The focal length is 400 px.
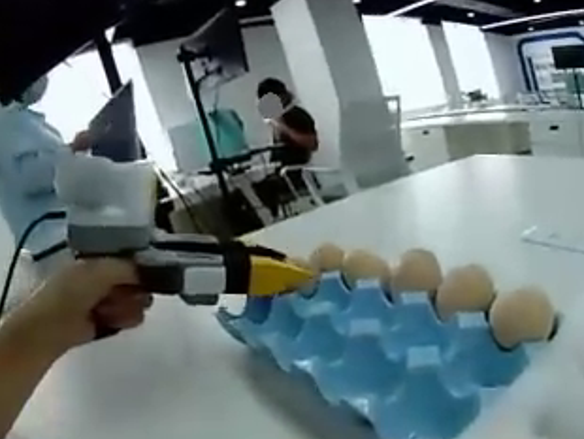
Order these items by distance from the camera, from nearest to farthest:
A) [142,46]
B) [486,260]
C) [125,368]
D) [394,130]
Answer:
[125,368] → [486,260] → [394,130] → [142,46]

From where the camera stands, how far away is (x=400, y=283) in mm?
280

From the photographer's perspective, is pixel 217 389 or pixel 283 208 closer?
pixel 217 389

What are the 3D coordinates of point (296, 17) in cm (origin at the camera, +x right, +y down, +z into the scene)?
(13.2, -238.1, 424.6)

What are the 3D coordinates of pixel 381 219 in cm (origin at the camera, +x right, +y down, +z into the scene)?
(14.1, -0.3, 61.8)

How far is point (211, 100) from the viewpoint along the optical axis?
6.334 feet

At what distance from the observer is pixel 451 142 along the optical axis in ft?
9.779

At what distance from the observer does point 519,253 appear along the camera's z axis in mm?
376

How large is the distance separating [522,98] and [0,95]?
683.6 centimetres

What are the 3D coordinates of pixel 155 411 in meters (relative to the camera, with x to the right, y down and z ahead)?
(-0.098, 0.138, 0.251)

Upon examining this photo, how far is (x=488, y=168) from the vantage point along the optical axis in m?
0.839

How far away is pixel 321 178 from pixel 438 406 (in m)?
2.083

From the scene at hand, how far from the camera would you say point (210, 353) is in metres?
0.325

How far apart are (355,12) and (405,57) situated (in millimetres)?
1664

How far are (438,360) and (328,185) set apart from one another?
201.6 cm

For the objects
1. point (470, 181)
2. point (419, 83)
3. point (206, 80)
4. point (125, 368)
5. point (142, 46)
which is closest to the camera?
point (125, 368)

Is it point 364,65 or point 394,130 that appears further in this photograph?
point 364,65

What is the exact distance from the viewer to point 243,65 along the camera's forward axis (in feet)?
5.597

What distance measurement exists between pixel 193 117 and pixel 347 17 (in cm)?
224.3

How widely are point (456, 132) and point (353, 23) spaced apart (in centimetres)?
225.5

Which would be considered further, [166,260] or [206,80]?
[206,80]

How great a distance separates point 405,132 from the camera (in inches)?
133.29

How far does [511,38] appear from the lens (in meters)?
6.202
